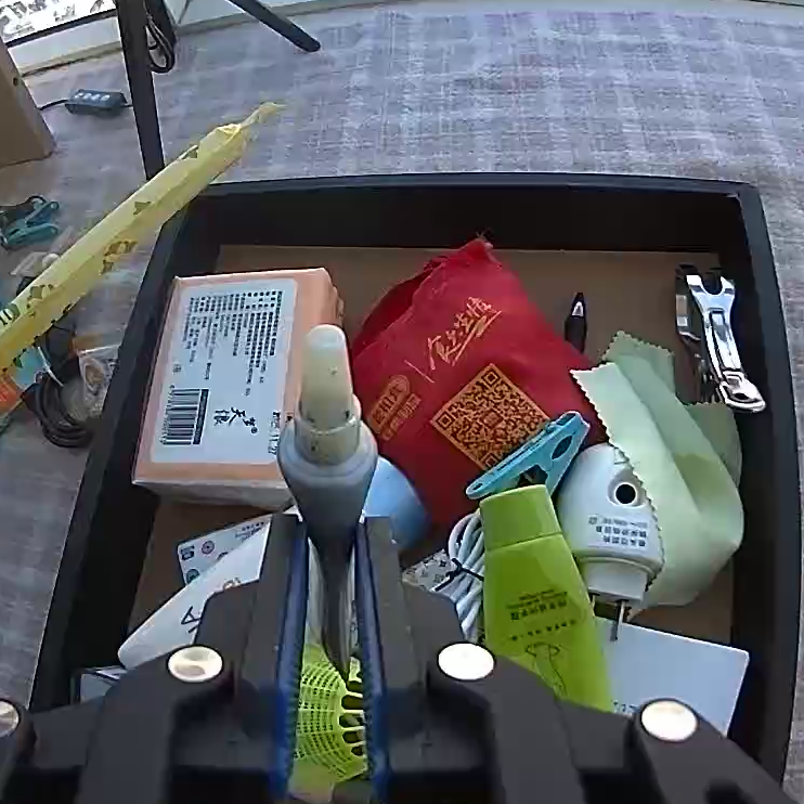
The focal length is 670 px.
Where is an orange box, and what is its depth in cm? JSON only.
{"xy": [222, 388], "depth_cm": 30.6}
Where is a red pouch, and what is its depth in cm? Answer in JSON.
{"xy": [457, 364], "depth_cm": 28.0}
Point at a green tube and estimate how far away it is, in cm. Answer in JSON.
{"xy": [535, 594], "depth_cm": 21.6}
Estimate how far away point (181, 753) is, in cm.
6.6
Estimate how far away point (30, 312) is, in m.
0.178
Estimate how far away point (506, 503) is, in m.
0.232
